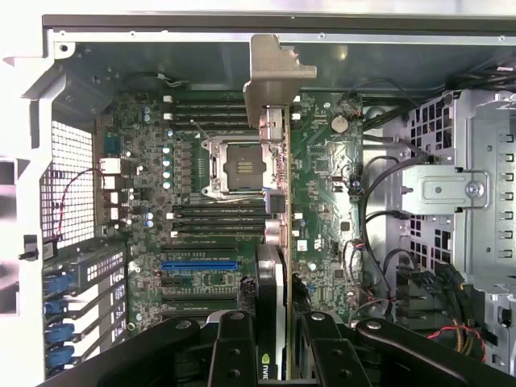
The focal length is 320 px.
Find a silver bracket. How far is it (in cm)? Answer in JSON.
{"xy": [434, 189], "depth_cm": 30.5}
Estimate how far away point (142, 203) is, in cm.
37.7
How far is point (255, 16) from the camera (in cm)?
23.1
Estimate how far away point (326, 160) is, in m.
0.384
